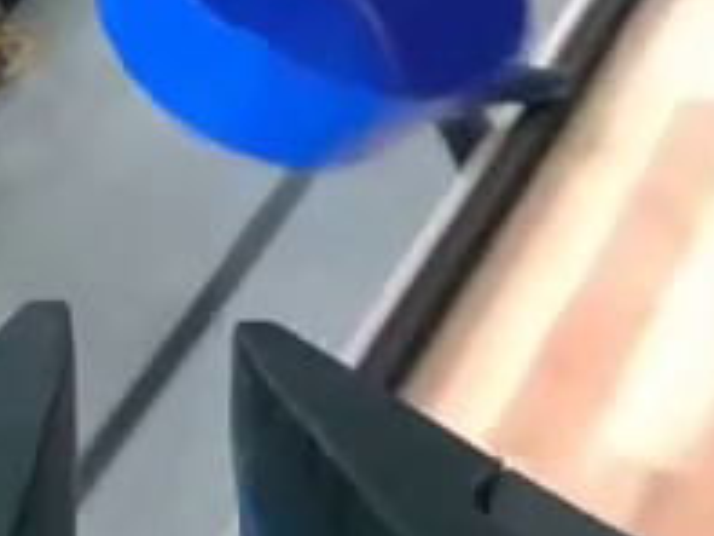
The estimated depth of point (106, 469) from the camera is 191 cm.
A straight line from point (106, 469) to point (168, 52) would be 169 cm long.
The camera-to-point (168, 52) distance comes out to 30 cm.
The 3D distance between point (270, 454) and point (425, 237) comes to 56 cm.
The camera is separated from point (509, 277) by 62 cm.
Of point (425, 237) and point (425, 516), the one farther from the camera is point (425, 237).
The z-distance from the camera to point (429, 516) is 7 cm.
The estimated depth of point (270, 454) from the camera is 9 cm.
